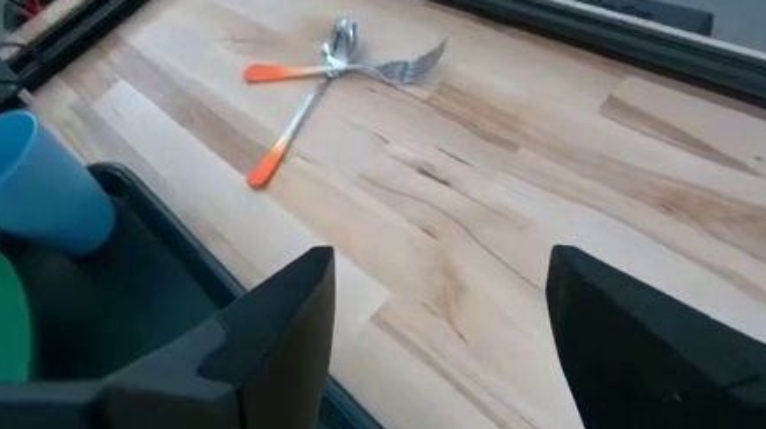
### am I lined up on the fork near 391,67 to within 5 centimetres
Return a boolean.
true

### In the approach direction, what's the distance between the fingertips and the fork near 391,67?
37.8 centimetres

